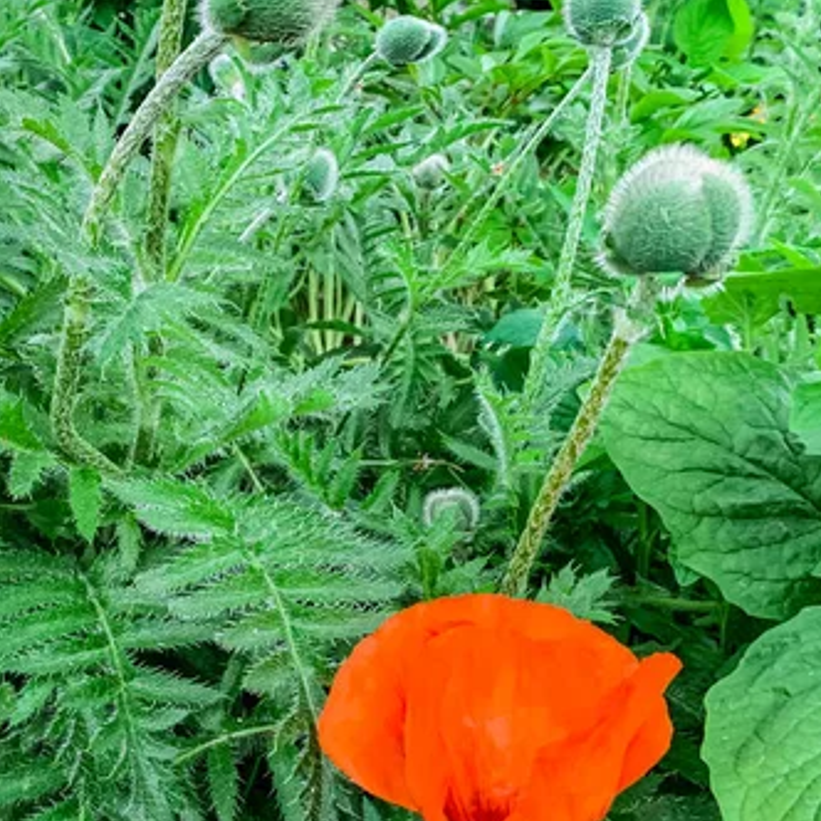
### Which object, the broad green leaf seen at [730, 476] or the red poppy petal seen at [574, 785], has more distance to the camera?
broad green leaf

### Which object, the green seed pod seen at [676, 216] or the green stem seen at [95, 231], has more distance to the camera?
green stem

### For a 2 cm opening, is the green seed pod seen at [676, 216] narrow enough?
no

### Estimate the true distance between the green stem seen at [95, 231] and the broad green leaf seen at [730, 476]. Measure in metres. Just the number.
0.204

